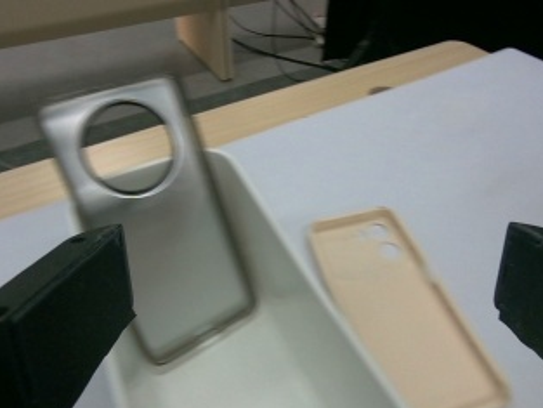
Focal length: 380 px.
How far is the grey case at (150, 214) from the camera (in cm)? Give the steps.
True span: about 16.6 cm
Edges: (104, 90), (199, 344)
Span in the image = sqrt((199 - 104)^2 + (344 - 90)^2) = 271 px
Depth = focal length * true span / span in the image = 380 * 16.6 / 271 = 23.3 cm
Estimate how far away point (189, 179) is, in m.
0.233
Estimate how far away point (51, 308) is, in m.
0.061
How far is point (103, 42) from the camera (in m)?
2.079
